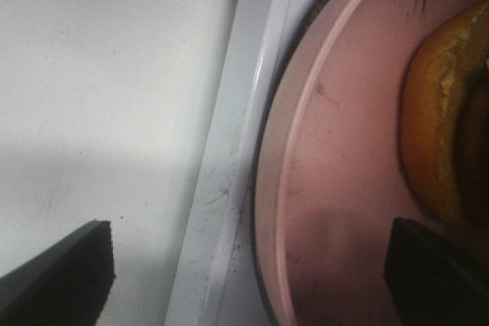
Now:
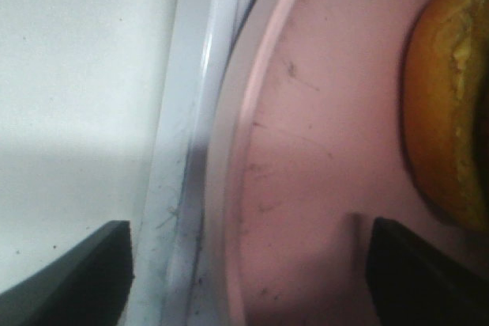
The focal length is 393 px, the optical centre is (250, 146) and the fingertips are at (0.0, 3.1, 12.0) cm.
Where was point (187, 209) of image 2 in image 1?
[235, 189]
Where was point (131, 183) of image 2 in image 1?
[184, 171]
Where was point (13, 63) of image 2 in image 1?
[105, 71]
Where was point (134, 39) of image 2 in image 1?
[194, 55]
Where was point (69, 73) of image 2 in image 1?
[144, 81]
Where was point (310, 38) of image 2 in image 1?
[334, 64]
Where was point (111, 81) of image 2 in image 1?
[174, 88]
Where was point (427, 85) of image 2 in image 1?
[420, 104]
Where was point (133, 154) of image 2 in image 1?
[188, 150]
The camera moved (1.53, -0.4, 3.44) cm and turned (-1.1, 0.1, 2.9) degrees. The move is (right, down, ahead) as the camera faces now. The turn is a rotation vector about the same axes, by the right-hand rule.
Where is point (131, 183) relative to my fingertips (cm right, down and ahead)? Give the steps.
Match in image 1: (184, 171)
Lens distortion: small
Without the rotation = (184, 171) rotated by (1.1, -0.1, -2.9) degrees = (185, 167)
Disparity in x = 185 - 131 = 54 px
Pixels from centre = 185 - 250 = -65 px
Depth = (focal length * move right - pixels from centre * move ahead) / disparity = (393 * 1.53 - (-65) * 3.44) / 54 = (601.29 - (-223.6)) / 54 = 824.89 / 54 = 15.3 cm
Right of the camera = (x - centre x) * depth / focal length = (131 - 250) * 15.3 / 393 = -4.6 cm
Down from the camera = (y - centre y) * depth / focal length = (183 - 146) * 15.3 / 393 = 1.4 cm
Offset = (right, down, depth) - fingertips = (-4.6, 1.4, 15.3) - (0.0, 3.1, 12.0) = (-4.6, -1.7, 3.3) cm
If I closed now, would that point be between the fingertips? no
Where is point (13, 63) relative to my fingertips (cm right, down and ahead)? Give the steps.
Match in image 1: (105, 71)
Lens distortion: small
Without the rotation = (105, 71) rotated by (1.1, -0.1, -2.9) degrees = (100, 71)
Disparity in x = 100 - 13 = 87 px
Pixels from centre = 100 - 250 = -150 px
Depth = (focal length * move right - pixels from centre * move ahead) / disparity = (393 * 1.53 - (-150) * 3.44) / 87 = (601.29 - (-516)) / 87 = 1117.29 / 87 = 12.8 cm
Right of the camera = (x - centre x) * depth / focal length = (13 - 250) * 12.8 / 393 = -7.7 cm
Down from the camera = (y - centre y) * depth / focal length = (63 - 146) * 12.8 / 393 = -2.7 cm
Offset = (right, down, depth) - fingertips = (-7.7, -2.7, 12.8) - (0.0, 3.1, 12.0) = (-7.7, -5.8, 0.8) cm
If I closed now, would that point be between the fingertips? no
